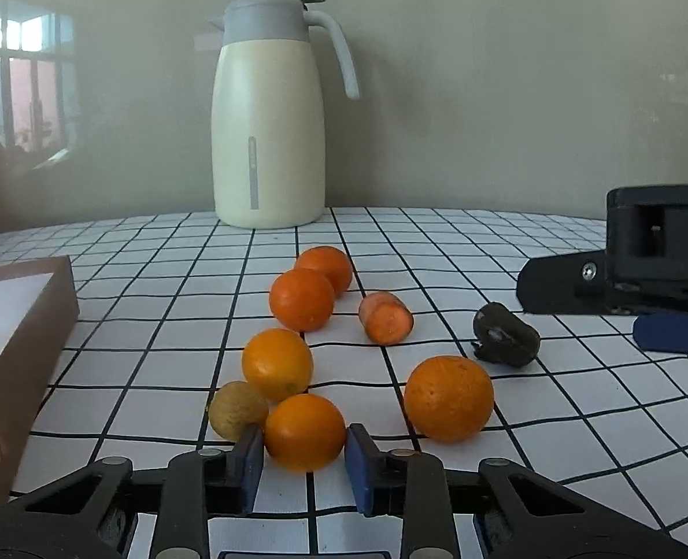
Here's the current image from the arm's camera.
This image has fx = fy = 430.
Let me know the depth of the dark fruit located at (505,334).
A: 82 mm B: 135 mm C: 50 mm D: 223 mm
D
Check whether the distance from the camera to the cream thermos jug located at (269,116) exceeds 200 mm.
A: Yes B: No
A
What's the z-distance of the small brownish fruit located at (237,409) from the camera?
A: 163 mm B: 37 mm C: 61 mm D: 99 mm
A
How far back from the lens is the brown box located at (11,359)?
A: 81 mm B: 153 mm
B
